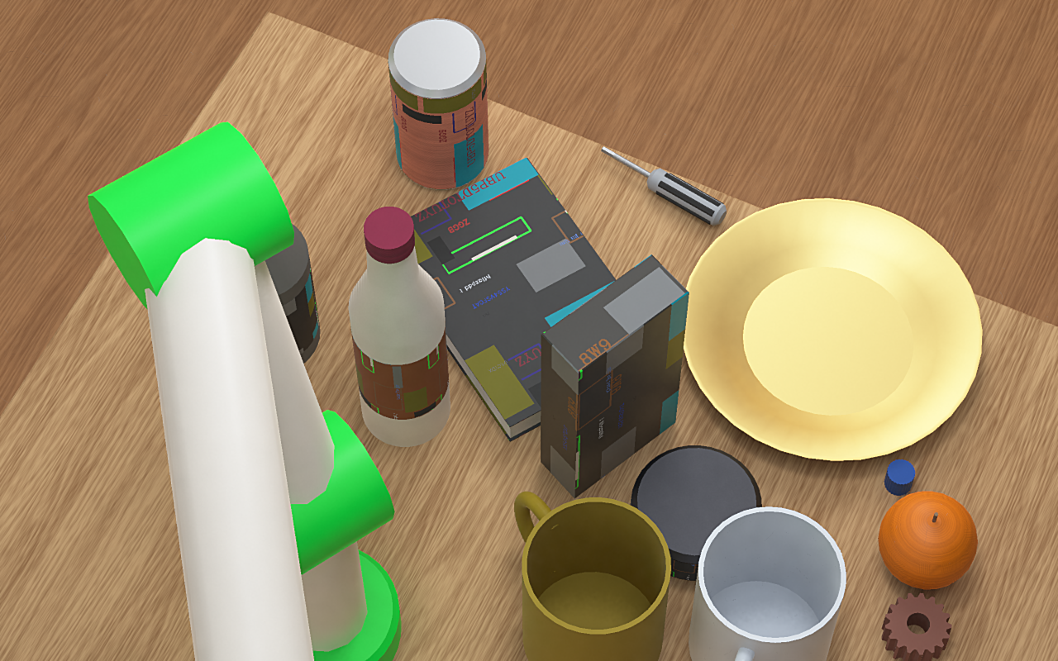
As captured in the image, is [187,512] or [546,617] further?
[546,617]

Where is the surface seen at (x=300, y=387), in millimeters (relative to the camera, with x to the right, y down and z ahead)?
(-125, 31, 1374)

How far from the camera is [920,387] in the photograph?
169.7cm

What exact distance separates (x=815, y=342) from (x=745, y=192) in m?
0.811

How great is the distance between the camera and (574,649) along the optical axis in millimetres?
1528

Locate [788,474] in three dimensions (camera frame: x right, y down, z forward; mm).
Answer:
(172, 96, 1676)

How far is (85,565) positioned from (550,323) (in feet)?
1.144

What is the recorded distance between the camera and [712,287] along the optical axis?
1.727 meters

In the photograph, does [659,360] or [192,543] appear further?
[659,360]

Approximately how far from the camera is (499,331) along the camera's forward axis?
170.4 centimetres

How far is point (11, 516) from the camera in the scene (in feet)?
5.452

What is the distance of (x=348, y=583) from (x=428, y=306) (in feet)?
0.589

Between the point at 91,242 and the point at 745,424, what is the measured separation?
101.4 centimetres

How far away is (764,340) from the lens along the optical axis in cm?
172.1

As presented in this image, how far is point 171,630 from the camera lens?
5.322 feet

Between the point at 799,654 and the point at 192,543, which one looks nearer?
the point at 192,543

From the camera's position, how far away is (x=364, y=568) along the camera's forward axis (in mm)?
1605
